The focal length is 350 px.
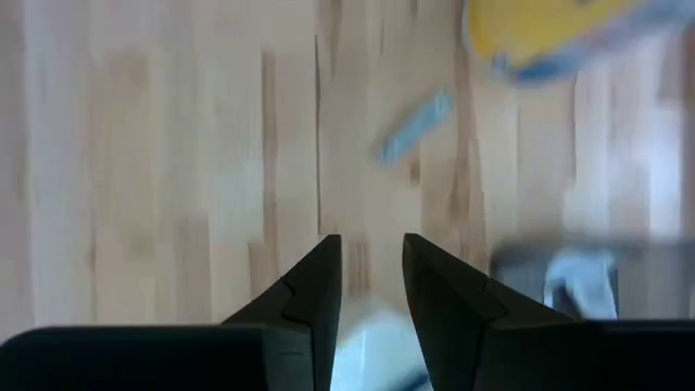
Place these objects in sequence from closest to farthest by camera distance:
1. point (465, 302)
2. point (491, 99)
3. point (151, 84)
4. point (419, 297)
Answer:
point (465, 302) < point (419, 297) < point (151, 84) < point (491, 99)

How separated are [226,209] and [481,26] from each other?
0.244 metres

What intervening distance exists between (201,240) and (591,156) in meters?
0.347

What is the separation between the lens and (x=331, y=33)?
289mm

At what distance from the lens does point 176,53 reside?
27.6 cm

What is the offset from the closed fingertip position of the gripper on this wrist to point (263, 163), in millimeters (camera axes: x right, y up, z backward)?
(-77, 44, -176)

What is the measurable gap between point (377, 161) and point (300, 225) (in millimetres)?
83

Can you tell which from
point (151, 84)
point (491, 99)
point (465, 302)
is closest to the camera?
point (465, 302)

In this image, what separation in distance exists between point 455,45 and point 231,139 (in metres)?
0.204

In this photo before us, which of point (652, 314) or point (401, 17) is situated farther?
point (652, 314)

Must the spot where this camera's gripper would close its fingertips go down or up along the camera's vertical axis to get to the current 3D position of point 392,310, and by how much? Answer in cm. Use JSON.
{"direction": "down", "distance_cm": 7.8}

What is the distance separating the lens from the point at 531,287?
31.2 cm

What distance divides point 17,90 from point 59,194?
0.273 ft

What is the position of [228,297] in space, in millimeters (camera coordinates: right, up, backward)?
(-95, -83, -286)

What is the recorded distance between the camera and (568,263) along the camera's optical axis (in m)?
0.290

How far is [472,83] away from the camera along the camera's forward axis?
0.993 feet

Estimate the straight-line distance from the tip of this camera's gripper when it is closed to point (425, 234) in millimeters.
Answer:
201

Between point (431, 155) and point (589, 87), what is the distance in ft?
0.526

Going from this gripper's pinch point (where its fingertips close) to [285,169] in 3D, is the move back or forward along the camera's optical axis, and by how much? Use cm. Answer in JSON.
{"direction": "forward", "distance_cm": 17.8}

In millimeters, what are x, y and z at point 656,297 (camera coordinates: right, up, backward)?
(291, -95, -327)

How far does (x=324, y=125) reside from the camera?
11.42 inches

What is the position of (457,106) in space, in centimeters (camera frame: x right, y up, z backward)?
(9.6, 7.6, -30.2)

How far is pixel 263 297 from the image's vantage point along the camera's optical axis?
6.7 centimetres

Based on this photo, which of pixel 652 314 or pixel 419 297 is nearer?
pixel 419 297

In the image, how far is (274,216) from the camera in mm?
288

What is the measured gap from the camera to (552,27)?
0.214 metres
